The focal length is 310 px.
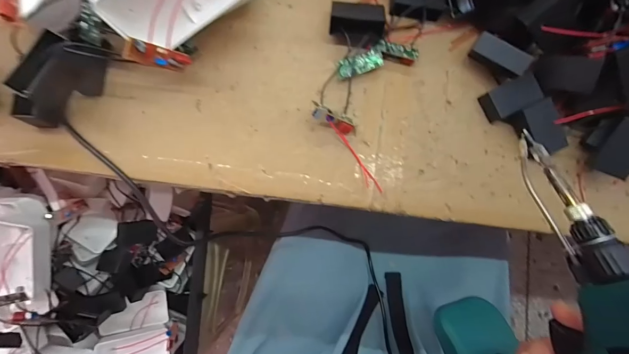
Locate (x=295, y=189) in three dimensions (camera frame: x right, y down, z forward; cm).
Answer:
(-1.7, 1.1, 27.6)

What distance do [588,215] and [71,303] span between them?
550 millimetres

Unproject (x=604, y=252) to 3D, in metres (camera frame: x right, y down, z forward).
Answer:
(0.166, 0.043, 0.179)

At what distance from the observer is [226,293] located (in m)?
0.982

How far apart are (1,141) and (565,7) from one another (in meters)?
0.480

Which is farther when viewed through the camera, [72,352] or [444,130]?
[72,352]

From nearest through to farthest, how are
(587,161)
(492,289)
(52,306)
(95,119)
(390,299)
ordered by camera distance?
(95,119) < (587,161) < (52,306) < (492,289) < (390,299)

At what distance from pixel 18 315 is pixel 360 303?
0.422m

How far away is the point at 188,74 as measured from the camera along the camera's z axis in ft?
0.909

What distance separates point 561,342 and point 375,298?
0.285m

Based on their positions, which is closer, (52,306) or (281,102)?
(281,102)

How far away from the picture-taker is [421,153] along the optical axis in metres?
0.289

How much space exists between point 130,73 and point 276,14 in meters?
0.141

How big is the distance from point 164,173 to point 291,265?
24.7cm

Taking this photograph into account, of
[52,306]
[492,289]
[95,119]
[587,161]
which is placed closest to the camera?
[95,119]

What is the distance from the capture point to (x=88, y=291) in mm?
424

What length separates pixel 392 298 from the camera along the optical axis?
0.487 metres

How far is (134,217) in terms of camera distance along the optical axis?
45.2 cm

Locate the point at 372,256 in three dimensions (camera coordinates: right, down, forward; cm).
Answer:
(9.4, 12.9, 50.8)

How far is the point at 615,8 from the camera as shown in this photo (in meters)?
0.256

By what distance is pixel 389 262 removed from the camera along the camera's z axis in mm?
508

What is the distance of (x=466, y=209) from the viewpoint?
0.286 metres

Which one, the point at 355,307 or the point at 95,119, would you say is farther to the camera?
the point at 355,307
